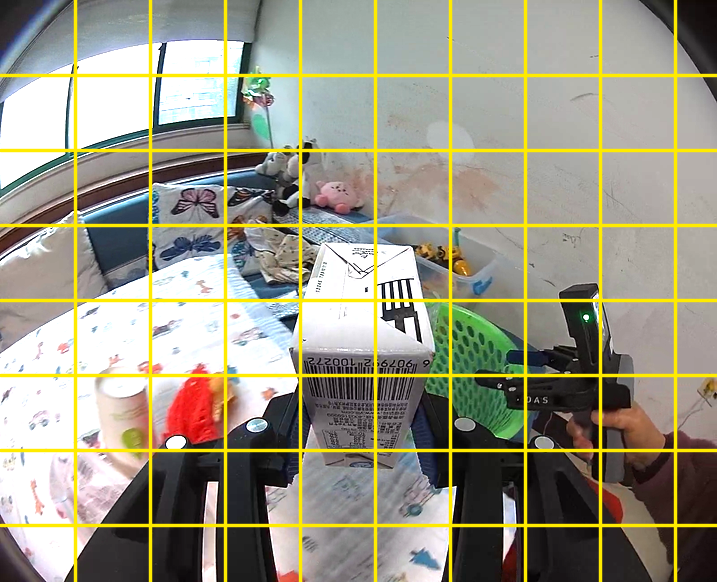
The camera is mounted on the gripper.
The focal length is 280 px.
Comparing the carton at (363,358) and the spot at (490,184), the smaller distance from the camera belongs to the carton at (363,358).
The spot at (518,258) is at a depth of 0.817m.
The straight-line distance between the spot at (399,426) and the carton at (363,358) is 0.044m.
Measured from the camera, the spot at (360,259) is 0.113m away.
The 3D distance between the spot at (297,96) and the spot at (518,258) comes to 1.395m.
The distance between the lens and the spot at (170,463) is 0.054m.
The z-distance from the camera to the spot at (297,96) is 1.192m.
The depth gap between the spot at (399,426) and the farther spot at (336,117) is 1.000m.
